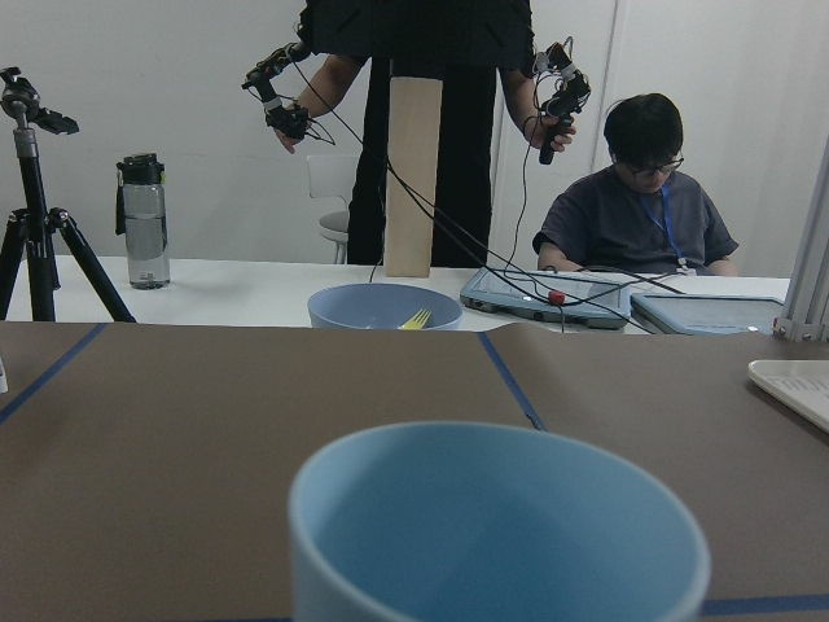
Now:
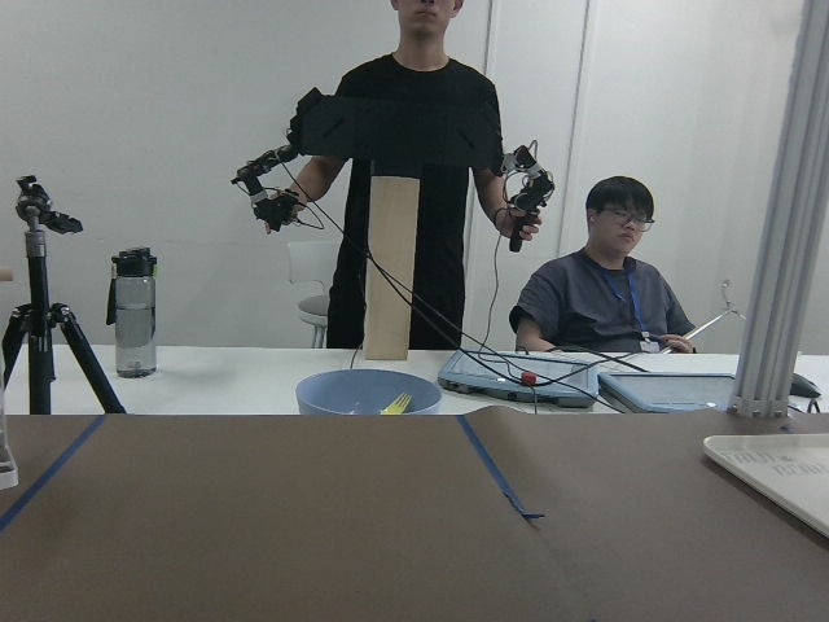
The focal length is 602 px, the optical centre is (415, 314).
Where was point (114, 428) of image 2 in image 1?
[114, 336]
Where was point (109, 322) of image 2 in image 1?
[118, 231]
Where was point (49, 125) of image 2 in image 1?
[58, 27]
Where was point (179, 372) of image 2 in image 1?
[193, 285]
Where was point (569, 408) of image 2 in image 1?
[598, 329]
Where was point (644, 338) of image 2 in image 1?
[679, 263]
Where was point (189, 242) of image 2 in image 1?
[207, 155]
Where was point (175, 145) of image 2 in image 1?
[189, 50]
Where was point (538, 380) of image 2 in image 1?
[566, 299]
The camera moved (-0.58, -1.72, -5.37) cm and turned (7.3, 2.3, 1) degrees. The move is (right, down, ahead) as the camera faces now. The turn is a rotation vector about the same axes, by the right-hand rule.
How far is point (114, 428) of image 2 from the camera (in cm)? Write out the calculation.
Same point in image 1: (114, 336)
Lens distortion: small
With the camera's turn undone = (114, 336) rotated by (-7.3, -2.3, -1) degrees = (80, 421)
Parallax in x = 80 - 114 = -34 px
Pixels from centre = 80 - 415 = -335 px
Depth = (focal length · move right - pixels from centre · move ahead) / parallax = (602 · (-0.58) - (-335) · (-5.37)) / (-34) = (-349.16 - 1798.95) / (-34) = -2148.11 / (-34) = 63.2 cm
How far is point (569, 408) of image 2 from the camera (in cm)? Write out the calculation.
Same point in image 1: (598, 329)
Lens distortion: small
With the camera's turn undone = (598, 329) rotated by (-7.3, -2.3, -1) degrees = (575, 403)
Parallax in x = 575 - 569 = 6 px, too small to triangulate
Depth ≈ 105.4 cm
